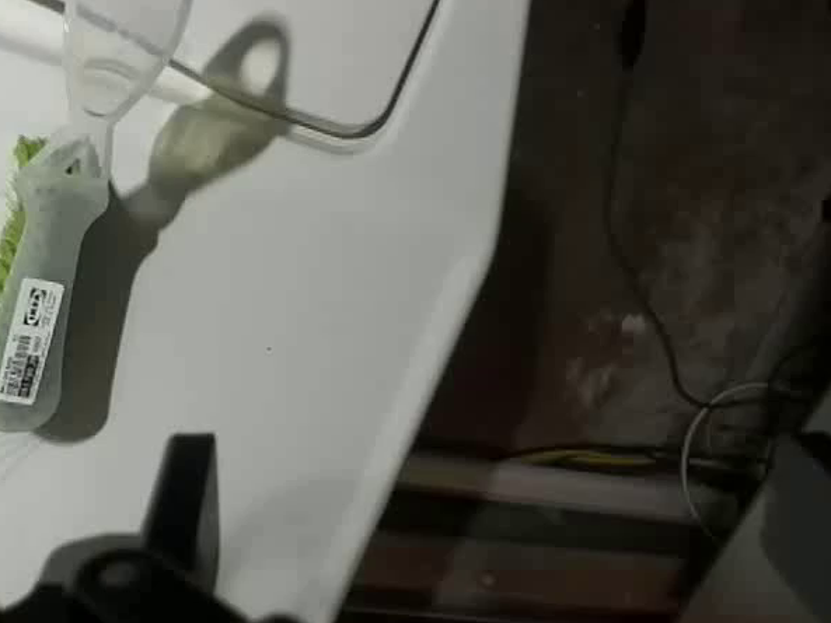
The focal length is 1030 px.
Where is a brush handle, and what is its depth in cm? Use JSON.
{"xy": [7, 392], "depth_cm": 48.9}
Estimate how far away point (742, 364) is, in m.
1.816
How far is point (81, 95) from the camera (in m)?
0.466
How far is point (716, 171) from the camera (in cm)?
164.0
